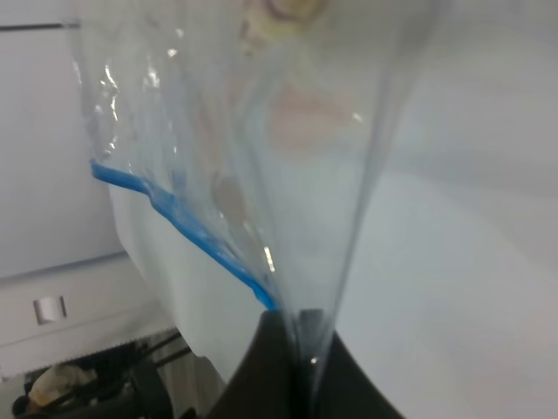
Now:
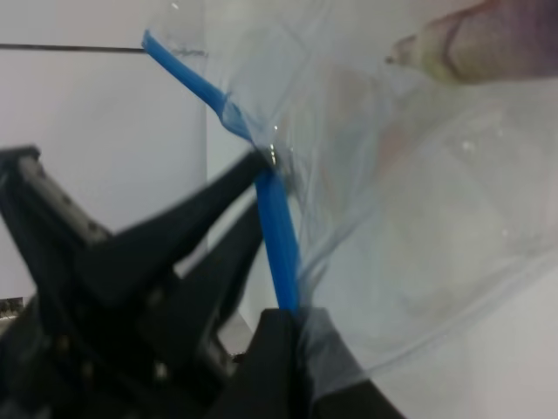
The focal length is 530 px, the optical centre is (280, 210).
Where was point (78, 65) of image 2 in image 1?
out of view
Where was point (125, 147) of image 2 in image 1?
[11, 131]
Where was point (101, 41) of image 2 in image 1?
out of view
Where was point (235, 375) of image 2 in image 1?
on the gripper
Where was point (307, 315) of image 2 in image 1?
on the gripper
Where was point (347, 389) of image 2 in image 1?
on the gripper
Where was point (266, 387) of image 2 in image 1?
on the gripper
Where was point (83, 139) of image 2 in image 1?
out of view
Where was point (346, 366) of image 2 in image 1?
on the gripper
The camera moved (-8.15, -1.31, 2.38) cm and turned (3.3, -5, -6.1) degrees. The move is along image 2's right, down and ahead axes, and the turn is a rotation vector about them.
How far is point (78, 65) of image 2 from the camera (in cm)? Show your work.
Same point in image 1: out of view, so can't triangulate
Depth by eye ~ 77.2 cm
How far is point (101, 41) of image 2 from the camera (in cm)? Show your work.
Same point in image 1: out of view, so can't triangulate
Depth by eye ~ 77.5 cm
